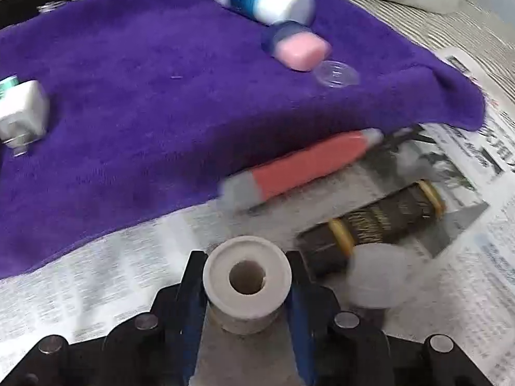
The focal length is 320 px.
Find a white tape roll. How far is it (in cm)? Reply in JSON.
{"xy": [248, 277], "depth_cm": 10.7}
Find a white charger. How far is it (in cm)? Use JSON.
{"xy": [20, 112], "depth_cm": 14.6}
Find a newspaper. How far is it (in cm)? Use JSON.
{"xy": [493, 284], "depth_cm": 11.7}
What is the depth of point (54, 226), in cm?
11.2
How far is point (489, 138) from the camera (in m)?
0.173
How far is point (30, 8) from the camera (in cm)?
24.6
